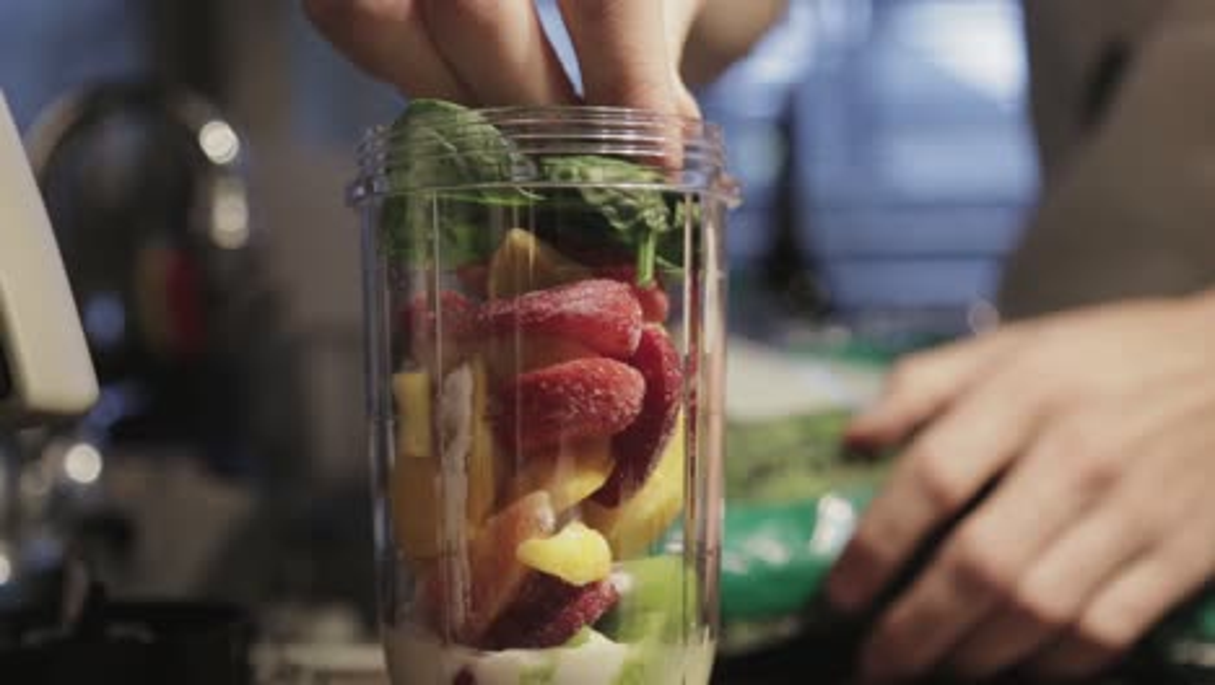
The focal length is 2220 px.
Any idea how far the red strawberry near 650,419 is from the point at 1,182 (millimetres)?
172 millimetres
What's the range from the camera to the point at 613,125 (millimetres)?
569 millimetres
Give me the range from the camera to the red strawberry near 650,419. In millimetres, please.
572 millimetres
Is the point at 414,395 less than 300 millimetres from the camera? Reply YES or NO.
NO
camera to the point at 1,182 distance pls
In millimetres, please.
512 millimetres
What's the camera's distance to the point at 624,45 (millimetres)?
569 millimetres
I'm wondering how far the point at 414,395 is from the point at 613,125. In millimetres, please.
88 millimetres
